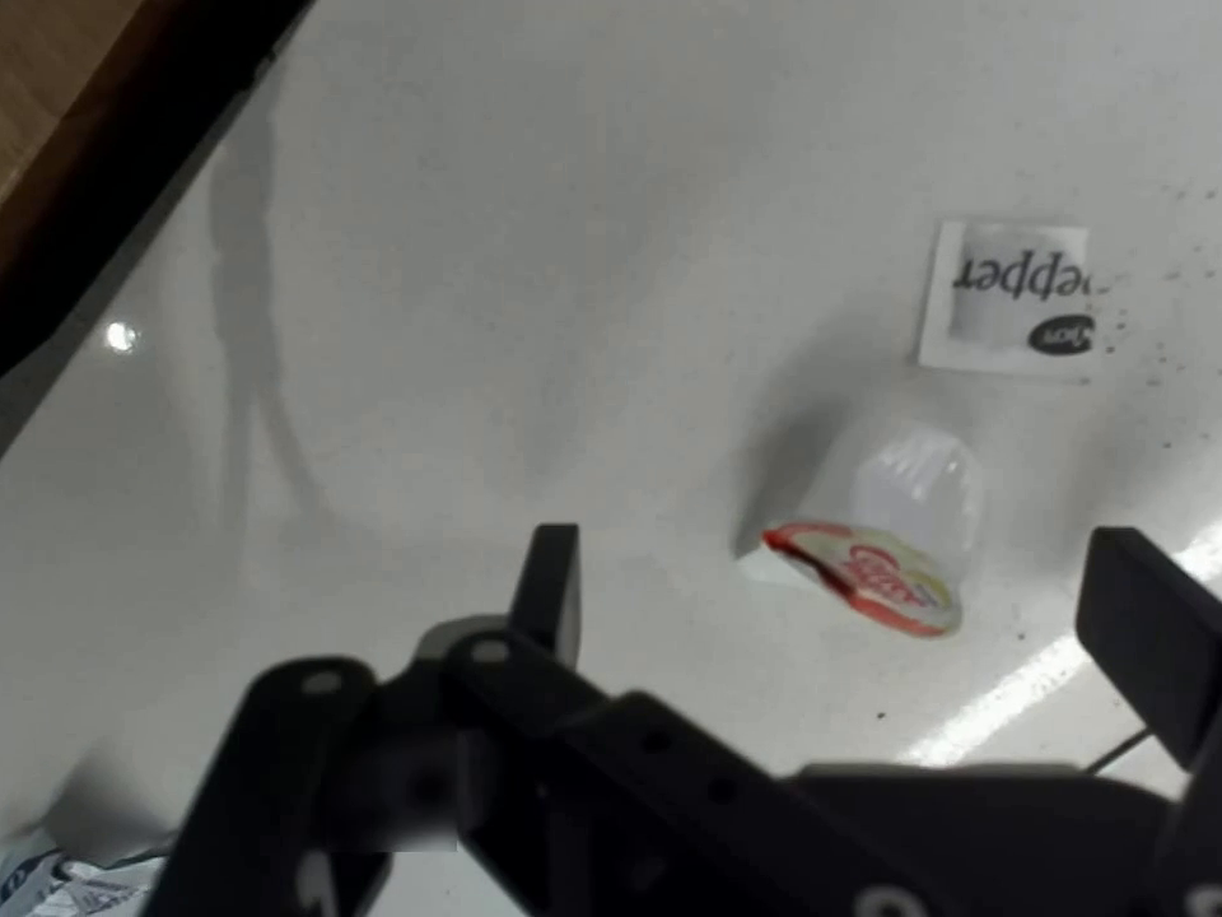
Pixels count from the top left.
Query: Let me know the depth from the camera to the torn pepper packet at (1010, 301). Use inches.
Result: Maybe 6.4in.
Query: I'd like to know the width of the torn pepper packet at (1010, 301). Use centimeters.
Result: Best guess: 2.8cm.
